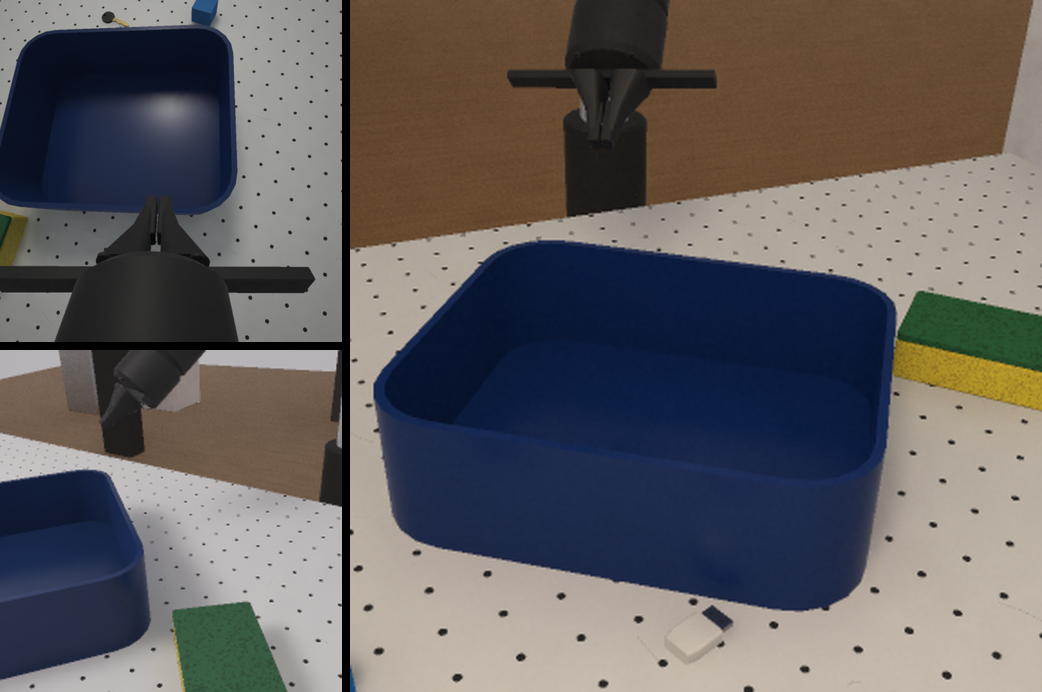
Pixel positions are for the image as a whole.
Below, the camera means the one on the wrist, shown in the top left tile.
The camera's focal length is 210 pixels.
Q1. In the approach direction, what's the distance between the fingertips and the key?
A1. ~34.4 cm

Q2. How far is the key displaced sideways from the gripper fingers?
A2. 9.3 cm to the left

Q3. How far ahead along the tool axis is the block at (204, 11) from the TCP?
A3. ~30.5 cm

